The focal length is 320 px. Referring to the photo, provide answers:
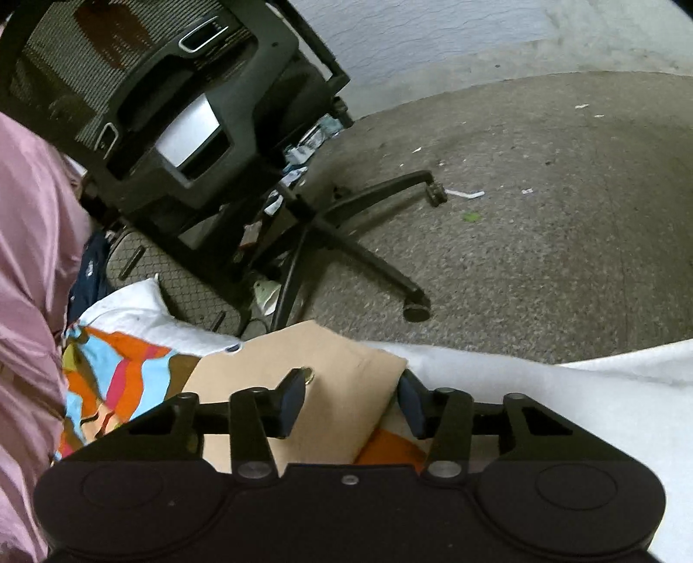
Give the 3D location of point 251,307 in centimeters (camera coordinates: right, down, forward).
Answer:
(-33.5, 2.7, 106.2)

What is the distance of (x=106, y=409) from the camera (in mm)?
324

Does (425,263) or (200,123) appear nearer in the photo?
(200,123)

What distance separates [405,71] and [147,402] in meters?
1.74

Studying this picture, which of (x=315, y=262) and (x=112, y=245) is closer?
(x=112, y=245)

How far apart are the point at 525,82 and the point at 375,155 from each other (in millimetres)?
829

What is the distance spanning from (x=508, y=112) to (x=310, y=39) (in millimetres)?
906

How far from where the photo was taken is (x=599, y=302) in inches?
20.84

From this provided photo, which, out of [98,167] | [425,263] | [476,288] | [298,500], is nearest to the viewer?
[298,500]

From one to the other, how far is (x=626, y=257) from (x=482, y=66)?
48.82 inches

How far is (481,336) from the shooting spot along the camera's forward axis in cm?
65.0

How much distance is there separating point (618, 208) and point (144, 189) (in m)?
1.06

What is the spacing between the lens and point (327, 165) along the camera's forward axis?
1.49 meters

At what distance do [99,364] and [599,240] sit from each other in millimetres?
1050

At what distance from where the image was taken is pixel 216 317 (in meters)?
0.96

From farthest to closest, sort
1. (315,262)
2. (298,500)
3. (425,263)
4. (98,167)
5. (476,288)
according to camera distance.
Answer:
(315,262) > (425,263) > (476,288) > (98,167) > (298,500)

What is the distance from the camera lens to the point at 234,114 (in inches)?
16.34

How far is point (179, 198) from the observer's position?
468mm

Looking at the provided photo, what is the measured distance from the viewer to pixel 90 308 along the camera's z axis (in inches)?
25.82

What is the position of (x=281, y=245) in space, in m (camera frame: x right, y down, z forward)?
(-0.211, -0.164, 0.963)

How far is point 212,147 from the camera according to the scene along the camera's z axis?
44.0 centimetres

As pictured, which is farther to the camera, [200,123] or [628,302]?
[628,302]

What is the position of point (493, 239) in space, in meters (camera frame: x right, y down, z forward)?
(0.364, -0.154, 0.762)
